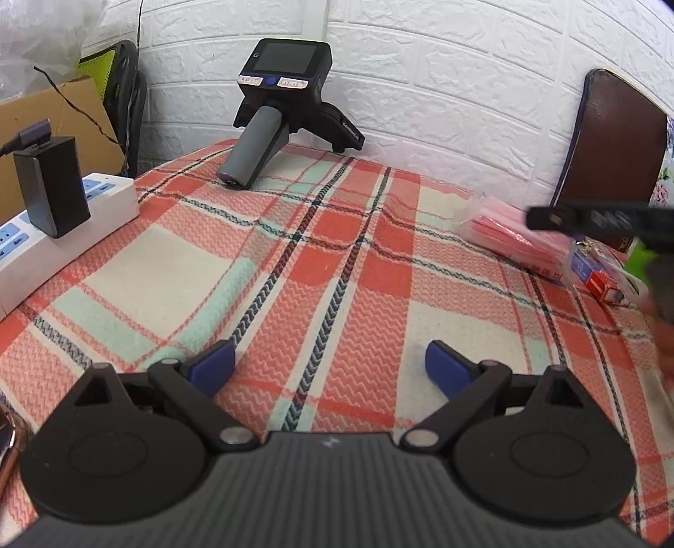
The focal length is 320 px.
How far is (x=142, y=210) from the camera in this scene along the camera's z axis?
21.8 cm

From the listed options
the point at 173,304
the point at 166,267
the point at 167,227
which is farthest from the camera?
the point at 167,227

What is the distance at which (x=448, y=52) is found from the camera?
30.4 centimetres

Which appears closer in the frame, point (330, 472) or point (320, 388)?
point (330, 472)

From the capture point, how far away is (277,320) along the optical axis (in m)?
0.16

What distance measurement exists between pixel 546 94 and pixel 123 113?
0.60 meters

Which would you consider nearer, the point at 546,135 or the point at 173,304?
the point at 173,304

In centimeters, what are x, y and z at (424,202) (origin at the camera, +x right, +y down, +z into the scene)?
(9.3, -7.0, 29.7)

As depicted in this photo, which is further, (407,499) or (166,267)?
(166,267)

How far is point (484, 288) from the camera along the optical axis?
19.9 cm

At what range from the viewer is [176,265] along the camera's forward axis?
0.18 m

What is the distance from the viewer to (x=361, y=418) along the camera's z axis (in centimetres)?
11.7

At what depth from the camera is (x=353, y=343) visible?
149 millimetres

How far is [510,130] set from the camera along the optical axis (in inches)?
13.21

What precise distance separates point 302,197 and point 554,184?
35.7 centimetres

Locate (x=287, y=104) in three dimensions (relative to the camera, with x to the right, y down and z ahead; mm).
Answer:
(-43, -169, 282)

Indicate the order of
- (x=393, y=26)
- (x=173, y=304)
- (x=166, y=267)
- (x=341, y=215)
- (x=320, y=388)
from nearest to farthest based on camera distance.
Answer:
(x=320, y=388), (x=173, y=304), (x=166, y=267), (x=341, y=215), (x=393, y=26)

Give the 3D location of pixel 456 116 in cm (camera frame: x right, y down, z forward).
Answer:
(16.3, -20.3, 34.9)

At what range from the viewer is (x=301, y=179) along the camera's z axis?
295mm

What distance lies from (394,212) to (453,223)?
0.199ft

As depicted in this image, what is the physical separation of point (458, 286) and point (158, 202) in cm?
23.9

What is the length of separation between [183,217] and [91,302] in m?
0.10

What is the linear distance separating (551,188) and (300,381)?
1.413 feet
